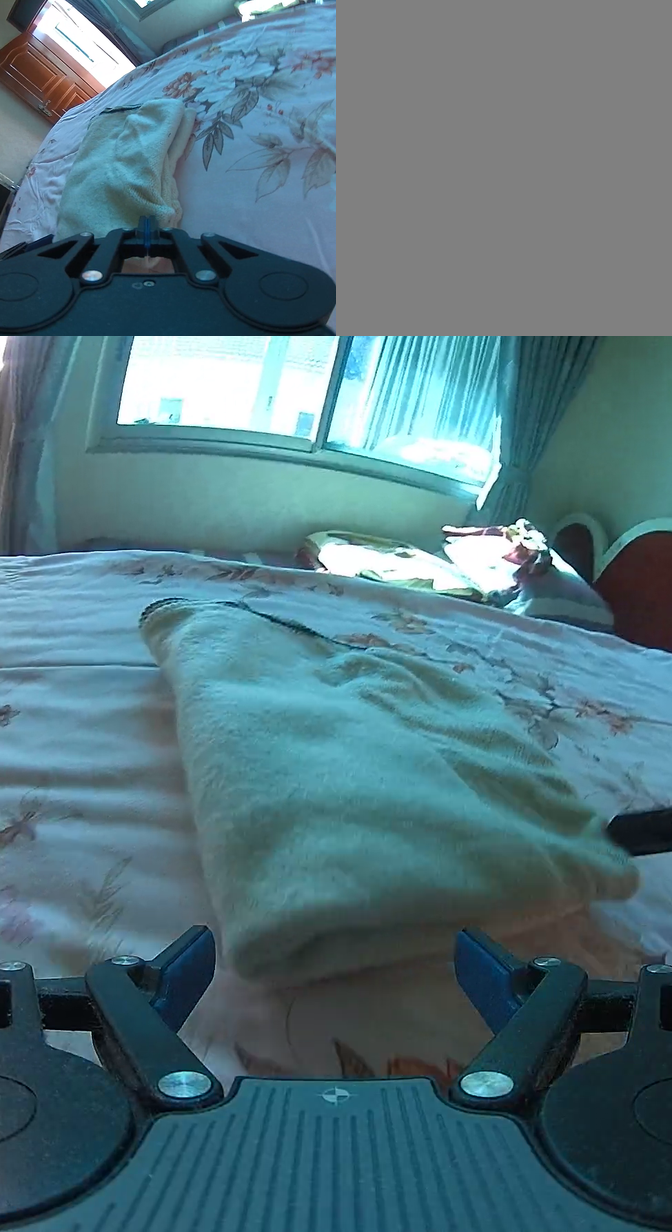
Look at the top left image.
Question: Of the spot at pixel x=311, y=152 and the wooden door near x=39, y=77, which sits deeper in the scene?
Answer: the wooden door near x=39, y=77

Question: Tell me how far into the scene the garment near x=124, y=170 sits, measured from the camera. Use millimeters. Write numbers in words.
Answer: two hundred seventeen millimetres

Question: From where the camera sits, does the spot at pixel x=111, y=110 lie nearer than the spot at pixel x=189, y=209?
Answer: no

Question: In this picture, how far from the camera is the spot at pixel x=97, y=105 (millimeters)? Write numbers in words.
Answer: six hundred thirty-five millimetres

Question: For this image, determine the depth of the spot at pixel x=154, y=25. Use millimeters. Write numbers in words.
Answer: one thousand five hundred fifty-four millimetres

